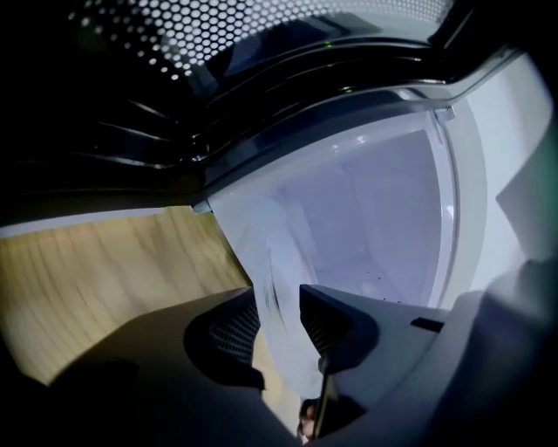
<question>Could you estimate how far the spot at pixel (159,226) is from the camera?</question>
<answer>7.4 cm, roughly.</answer>
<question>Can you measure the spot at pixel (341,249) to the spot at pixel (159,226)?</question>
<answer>Estimated: 40.9 cm.</answer>
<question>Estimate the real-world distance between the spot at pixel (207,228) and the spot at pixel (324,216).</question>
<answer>It comes to 30.4 cm.</answer>
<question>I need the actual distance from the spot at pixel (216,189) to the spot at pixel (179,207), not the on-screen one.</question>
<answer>Best guess: 3.5 cm.</answer>
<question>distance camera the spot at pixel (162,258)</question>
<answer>I'd estimate 7.0 cm.</answer>
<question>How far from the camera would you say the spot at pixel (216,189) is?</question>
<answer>Around 9.6 cm.</answer>
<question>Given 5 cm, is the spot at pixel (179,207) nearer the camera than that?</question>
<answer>No</answer>
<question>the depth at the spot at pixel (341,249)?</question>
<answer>Depth: 37.2 cm.</answer>
